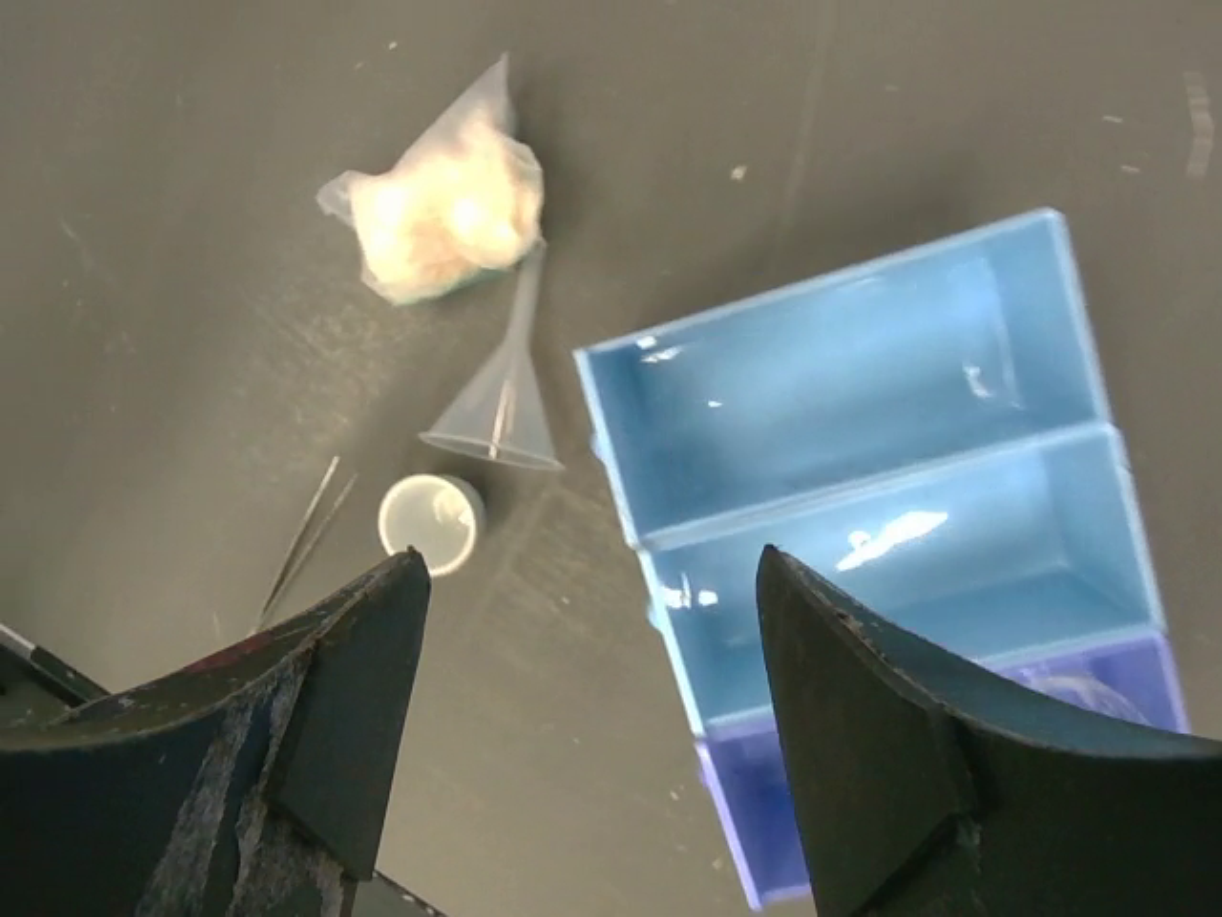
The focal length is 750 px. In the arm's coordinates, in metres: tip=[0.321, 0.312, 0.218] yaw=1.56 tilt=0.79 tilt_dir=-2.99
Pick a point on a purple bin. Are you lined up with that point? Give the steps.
Purple bin: pixel (1121, 679)
Going straight down, the gripper lands at: (666, 469)
Offset right in the image ≈ 0.168 m
Offset up in the image ≈ -0.065 m
Image right, in the arm's axes = (cos(yaw), sin(yaw)) = (cos(1.56), sin(1.56)) = (0.011, 1.000)
Image up, in the arm's axes = (-sin(yaw), cos(yaw)) = (-1.000, 0.011)
Move = offset right × image right + offset up × image up = 0.168 × (0.011, 1.000) + (-0.065) × (-1.000, 0.011) = (0.067, 0.167) m
Target = tip + move = (0.321, 0.312) + (0.067, 0.167) = (0.388, 0.479) m
Length of the move = √(0.067² + 0.167²) = 0.180 m
Lined up (within 0.02 m)? 0.180 ≥ 0.02, so no
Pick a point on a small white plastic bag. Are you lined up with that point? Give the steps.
Small white plastic bag: pixel (451, 214)
Going straight down, the gripper lands at: (666, 469)
Offset right in the image ≈ -0.089 m
Offset up in the image ≈ 0.108 m
Image right, in the arm's axes = (cos(yaw), sin(yaw)) = (cos(1.56), sin(1.56)) = (0.011, 1.000)
Image up, in the arm's axes = (-sin(yaw), cos(yaw)) = (-1.000, 0.011)
Move = offset right × image right + offset up × image up = -0.089 × (0.011, 1.000) + 0.108 × (-1.000, 0.011) = (-0.109, -0.088) m
Target = tip + move = (0.321, 0.312) + (-0.109, -0.088) = (0.212, 0.224) m
Length of the move = √((-0.109)² + (-0.088)²) = 0.140 m
Lined up (within 0.02 m)? 0.140 ≥ 0.02, so no
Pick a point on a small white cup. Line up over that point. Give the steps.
Small white cup: pixel (430, 514)
Going straight down, the gripper lands at: (666, 469)
Offset right in the image ≈ -0.106 m
Offset up in the image ≈ -0.021 m
Image right, in the arm's axes = (cos(yaw), sin(yaw)) = (cos(1.56), sin(1.56)) = (0.011, 1.000)
Image up, in the arm's axes = (-sin(yaw), cos(yaw)) = (-1.000, 0.011)
Move = offset right × image right + offset up × image up = -0.106 × (0.011, 1.000) + (-0.021) × (-1.000, 0.011) = (0.020, -0.106) m
Target = tip + move = (0.321, 0.312) + (0.020, -0.106) = (0.341, 0.206) m
Length of the move = √(0.020² + (-0.106)²) = 0.108 m
Already lined up (within 0.02 m)? 0.108 ≥ 0.02, so no
